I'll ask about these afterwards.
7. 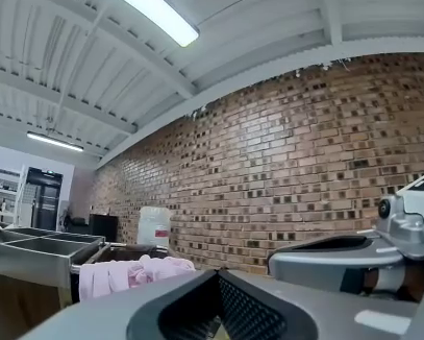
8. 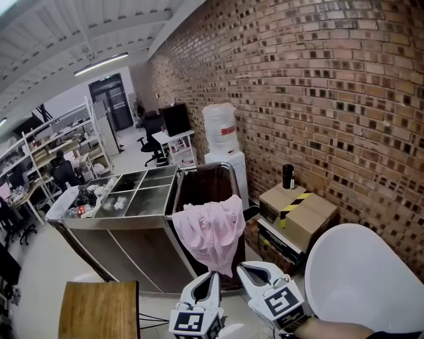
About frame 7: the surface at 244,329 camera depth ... 6.2 cm.
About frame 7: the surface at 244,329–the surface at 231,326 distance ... 1.8 cm.
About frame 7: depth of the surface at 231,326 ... 7.3 cm.
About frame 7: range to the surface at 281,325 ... 4.2 cm.
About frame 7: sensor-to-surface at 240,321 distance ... 6.6 cm.
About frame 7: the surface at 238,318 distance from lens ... 6.8 cm.
